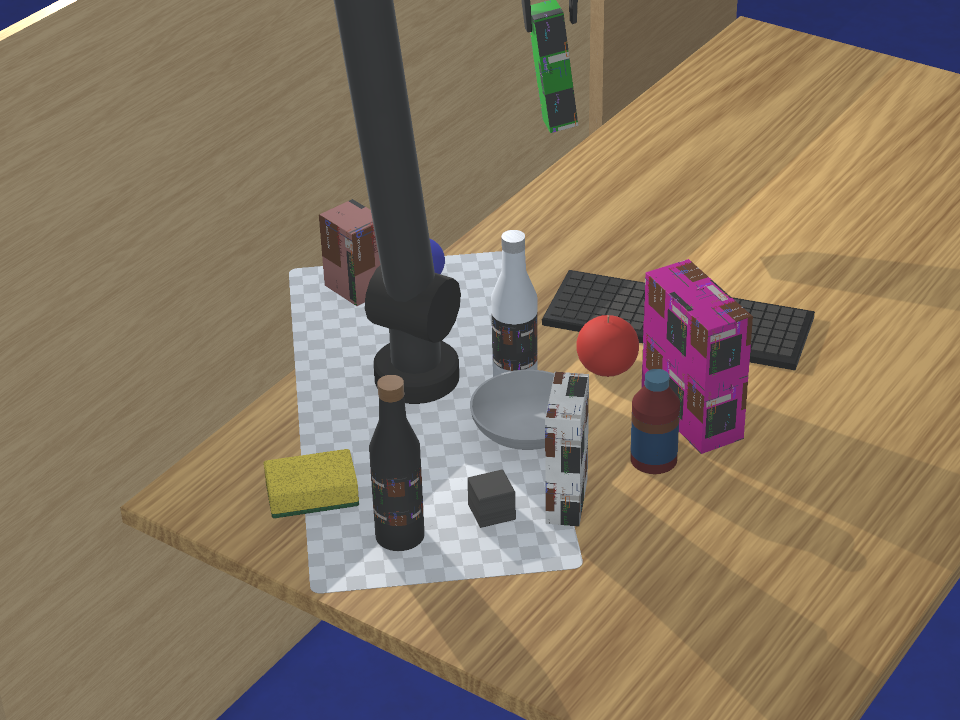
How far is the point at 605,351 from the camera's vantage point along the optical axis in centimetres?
253.2

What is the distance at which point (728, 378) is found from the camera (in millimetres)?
2392

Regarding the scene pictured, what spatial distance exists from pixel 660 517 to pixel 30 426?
3.035 feet

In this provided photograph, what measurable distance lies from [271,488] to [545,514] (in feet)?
1.104

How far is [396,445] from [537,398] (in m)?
0.354

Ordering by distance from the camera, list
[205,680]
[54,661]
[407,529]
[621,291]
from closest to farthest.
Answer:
[407,529], [621,291], [54,661], [205,680]

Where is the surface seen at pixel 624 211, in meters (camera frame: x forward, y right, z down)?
(2.921, 0.220, -0.226)

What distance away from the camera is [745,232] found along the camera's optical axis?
2.865 metres

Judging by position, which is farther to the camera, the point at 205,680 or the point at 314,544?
the point at 205,680

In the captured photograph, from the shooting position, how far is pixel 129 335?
2.812 metres

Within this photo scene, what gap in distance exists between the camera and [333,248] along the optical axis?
2710 mm

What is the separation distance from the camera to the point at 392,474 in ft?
7.338

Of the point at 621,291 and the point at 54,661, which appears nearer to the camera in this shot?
the point at 621,291

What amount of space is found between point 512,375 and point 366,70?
1.645 feet

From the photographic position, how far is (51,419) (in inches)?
107.33

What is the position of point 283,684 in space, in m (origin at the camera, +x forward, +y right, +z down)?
(3.421, -0.350, 0.579)

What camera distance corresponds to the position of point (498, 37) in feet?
11.175
